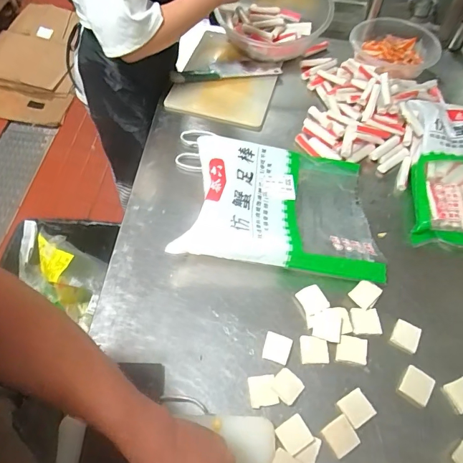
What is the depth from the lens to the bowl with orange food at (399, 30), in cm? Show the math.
Edges: (352, 28), (436, 63)
True size across the line of sight ≈ 23.9 cm
Size in the image = sqrt((436 - 352)^2 + (63 - 28)^2) = 91 px
Focal length ≈ 400 px
Distance from the camera = focal length * true size / size in the image = 400 * 23.9 / 91 = 105.1 cm
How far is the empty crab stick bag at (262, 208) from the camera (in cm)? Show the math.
Edges: (165, 247), (386, 279)
True size across the line of sight ≈ 41.3 cm
Size in the image = sqrt((386 - 165)^2 + (279 - 247)^2) = 223 px
Distance from the camera = focal length * true size / size in the image = 400 * 41.3 / 223 = 74.1 cm
